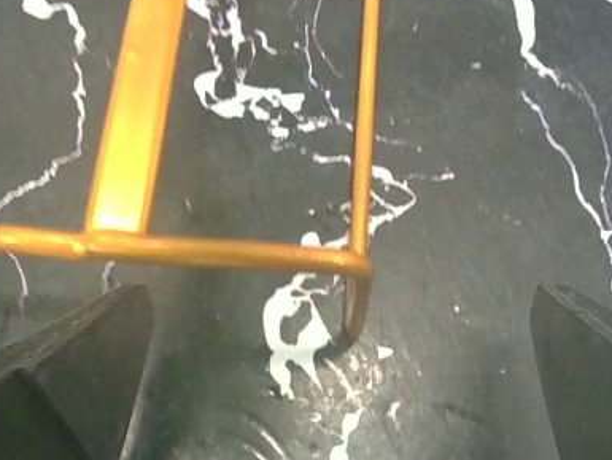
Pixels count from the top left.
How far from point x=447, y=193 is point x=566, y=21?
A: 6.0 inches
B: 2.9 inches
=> B: 2.9 inches
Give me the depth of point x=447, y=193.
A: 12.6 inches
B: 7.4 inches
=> B: 7.4 inches
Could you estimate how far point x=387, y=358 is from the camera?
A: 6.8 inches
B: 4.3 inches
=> A: 6.8 inches
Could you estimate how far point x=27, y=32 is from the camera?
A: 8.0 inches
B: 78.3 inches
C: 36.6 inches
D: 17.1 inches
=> A: 8.0 inches
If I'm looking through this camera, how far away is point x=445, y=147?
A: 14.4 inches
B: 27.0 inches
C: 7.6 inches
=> C: 7.6 inches
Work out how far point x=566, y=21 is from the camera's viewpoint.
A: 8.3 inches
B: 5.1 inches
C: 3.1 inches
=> A: 8.3 inches
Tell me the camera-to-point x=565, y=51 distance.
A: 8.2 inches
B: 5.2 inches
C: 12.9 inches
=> A: 8.2 inches
